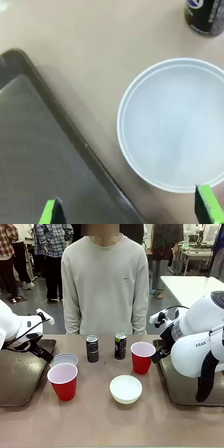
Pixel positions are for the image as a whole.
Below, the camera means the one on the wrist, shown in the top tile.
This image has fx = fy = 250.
- What's the distance to the round white bowl at pixel (184, 123) from the camera position? In cm, please.
- 24.2 cm
- Estimate, in the real 3D scene, the distance from the spot at pixel (116, 21) to the spot at pixel (72, 122). In cm, please.
- 12.6 cm
- Report the depth value at the spot at pixel (26, 72). In cm, please.
- 26.1 cm
- What distance separates the spot at pixel (13, 95) from the camera? In cm, please.
- 25.9 cm
- How far would I have to move to get from the spot at pixel (16, 151) to the round white bowl at pixel (184, 123) in a straight line? In cm, please.
- 17.8 cm
- What's the range from the camera to the spot at pixel (116, 21)? In cm, please.
- 26.9 cm
